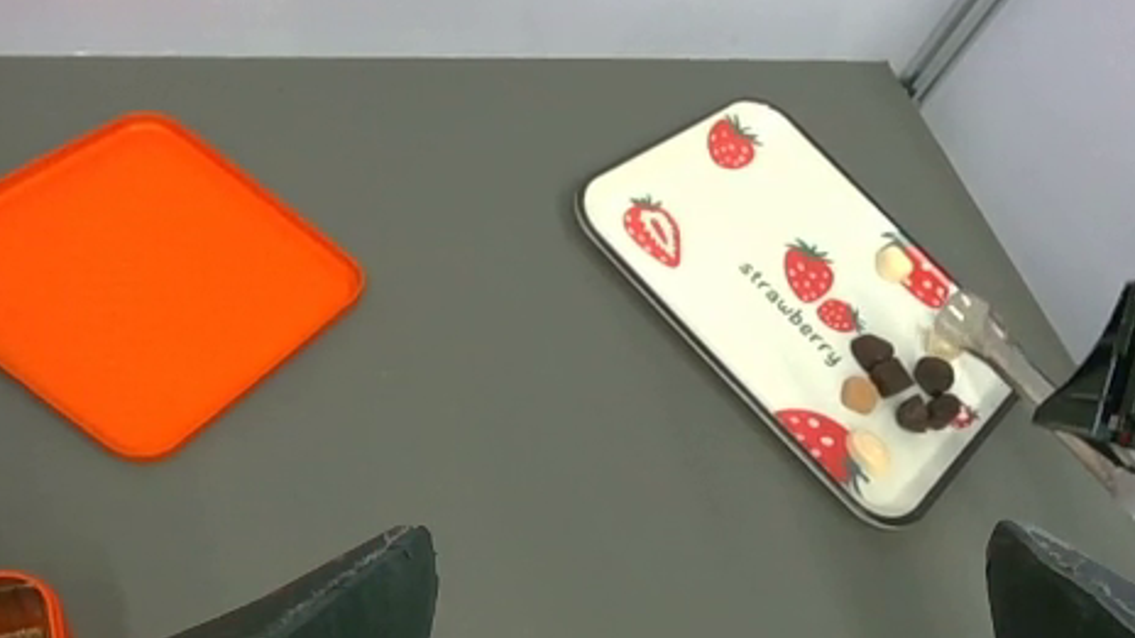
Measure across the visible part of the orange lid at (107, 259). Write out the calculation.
True size ~ 18.5 cm
Edges: (6, 179), (258, 377)
Size in the image = sqrt((258 - 6)**2 + (377 - 179)**2) = 320 px
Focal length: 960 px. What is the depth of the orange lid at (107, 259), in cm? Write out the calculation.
Distance = focal length * true size / size in the image = 960 * 18.5 / 320 = 55.5 cm
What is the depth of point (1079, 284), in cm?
92.1
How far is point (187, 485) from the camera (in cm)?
51.3
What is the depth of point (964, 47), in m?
0.976
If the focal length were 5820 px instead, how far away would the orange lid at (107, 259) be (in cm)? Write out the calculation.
Distance = focal length * true size / size in the image = 5820 * 18.5 / 320 = 336.5 cm
